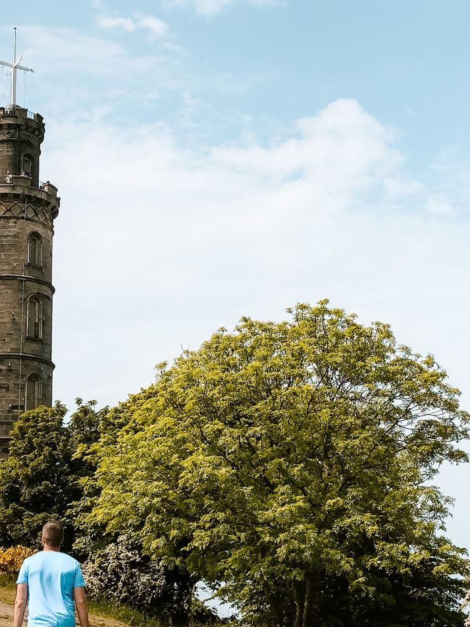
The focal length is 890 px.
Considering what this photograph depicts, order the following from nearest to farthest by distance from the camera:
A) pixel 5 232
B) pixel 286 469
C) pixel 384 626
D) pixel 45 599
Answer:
pixel 45 599
pixel 286 469
pixel 384 626
pixel 5 232

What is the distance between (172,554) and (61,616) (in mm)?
15050

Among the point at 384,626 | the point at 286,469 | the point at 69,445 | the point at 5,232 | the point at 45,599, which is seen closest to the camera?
the point at 45,599

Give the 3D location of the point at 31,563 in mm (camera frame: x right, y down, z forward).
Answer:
(-2043, 2500, 8895)

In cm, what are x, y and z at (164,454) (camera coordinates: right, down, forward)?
(-179, 359, 2257)

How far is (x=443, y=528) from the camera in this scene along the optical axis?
2065cm

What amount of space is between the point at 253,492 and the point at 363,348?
4.49 meters

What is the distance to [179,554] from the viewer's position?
24.8 m

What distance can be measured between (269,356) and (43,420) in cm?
1987

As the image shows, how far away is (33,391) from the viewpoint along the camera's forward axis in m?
48.6

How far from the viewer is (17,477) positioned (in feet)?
124

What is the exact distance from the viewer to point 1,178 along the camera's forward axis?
50905 millimetres

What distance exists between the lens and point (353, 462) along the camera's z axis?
20.7 metres

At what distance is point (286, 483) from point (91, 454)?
1246 centimetres

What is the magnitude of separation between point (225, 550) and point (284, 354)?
205 inches

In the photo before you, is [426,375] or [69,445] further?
[69,445]

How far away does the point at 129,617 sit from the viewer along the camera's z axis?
2681 cm

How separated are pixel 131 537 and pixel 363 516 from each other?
1148 cm

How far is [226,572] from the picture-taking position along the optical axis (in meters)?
22.1

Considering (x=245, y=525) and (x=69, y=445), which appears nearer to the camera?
(x=245, y=525)

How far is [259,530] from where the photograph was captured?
20.2 meters

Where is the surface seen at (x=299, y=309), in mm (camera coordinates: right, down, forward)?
(1668, -110, 22992)

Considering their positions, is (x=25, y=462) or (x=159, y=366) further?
(x=25, y=462)
